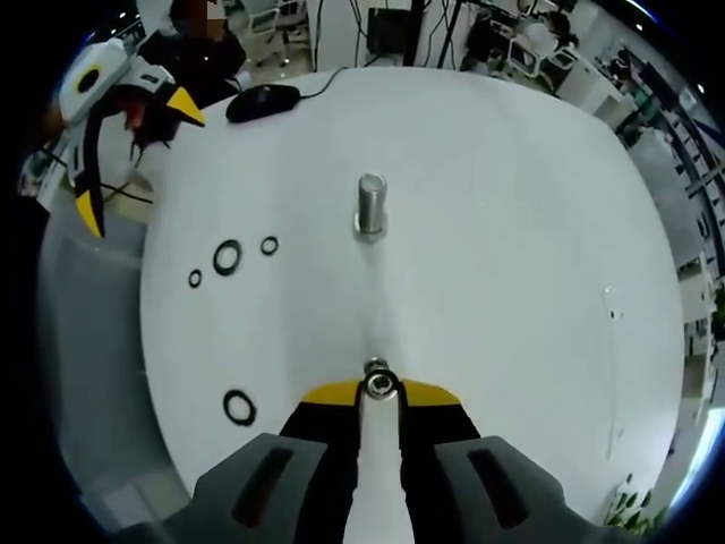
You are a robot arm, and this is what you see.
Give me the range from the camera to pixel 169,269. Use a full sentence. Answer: The distance between the lens and pixel 169,269 is 19.5 centimetres.
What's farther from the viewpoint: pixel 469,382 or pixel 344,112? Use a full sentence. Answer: When pixel 469,382 and pixel 344,112 are compared by camera distance, the farther is pixel 344,112.
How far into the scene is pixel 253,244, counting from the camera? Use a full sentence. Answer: The camera is separated from pixel 253,244 by 20.5 centimetres.
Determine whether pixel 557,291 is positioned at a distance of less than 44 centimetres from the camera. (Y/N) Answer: Y
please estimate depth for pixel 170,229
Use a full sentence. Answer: The camera is separated from pixel 170,229 by 20.7 centimetres.
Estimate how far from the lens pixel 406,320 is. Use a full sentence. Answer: Pixel 406,320 is at a depth of 19.3 centimetres.
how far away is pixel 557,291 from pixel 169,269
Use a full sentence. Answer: The straight-line distance between pixel 169,269 and pixel 557,291 is 42.7 centimetres.
